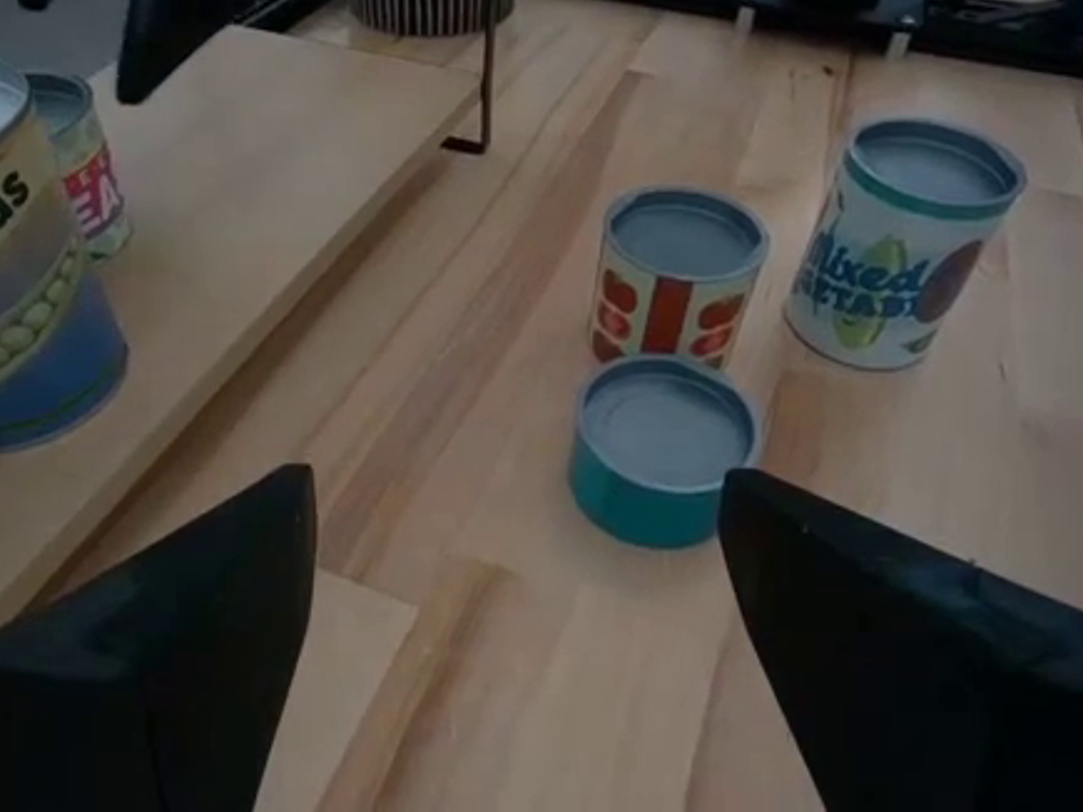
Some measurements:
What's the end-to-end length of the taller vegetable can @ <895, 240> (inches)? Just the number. 4
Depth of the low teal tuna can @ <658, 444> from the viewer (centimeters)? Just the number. 29
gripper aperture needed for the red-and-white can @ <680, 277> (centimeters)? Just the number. 6
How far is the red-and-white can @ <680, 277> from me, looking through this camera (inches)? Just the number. 12
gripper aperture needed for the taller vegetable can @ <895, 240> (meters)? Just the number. 0.06
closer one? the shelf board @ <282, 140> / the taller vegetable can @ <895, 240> taller vegetable can
